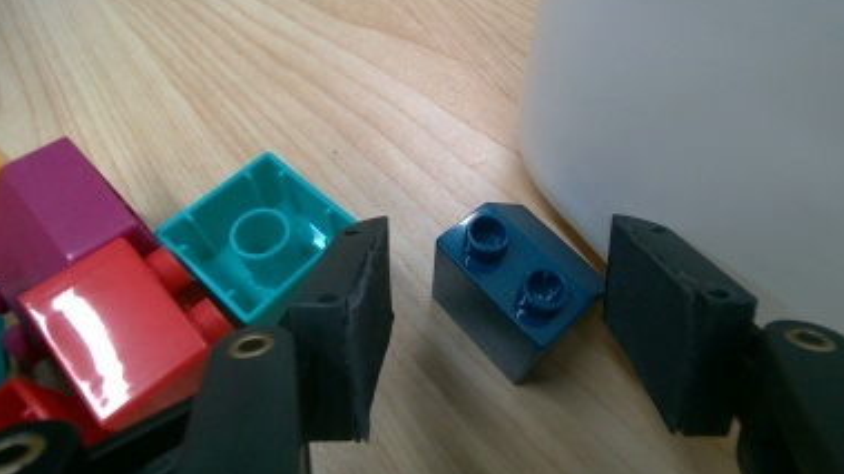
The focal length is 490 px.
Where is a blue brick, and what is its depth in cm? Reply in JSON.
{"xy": [517, 288], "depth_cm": 10.4}
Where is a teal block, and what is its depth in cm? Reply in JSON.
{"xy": [252, 234], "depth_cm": 11.2}
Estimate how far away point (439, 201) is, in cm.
14.2
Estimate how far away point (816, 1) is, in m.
0.058
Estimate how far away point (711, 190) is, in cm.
8.7
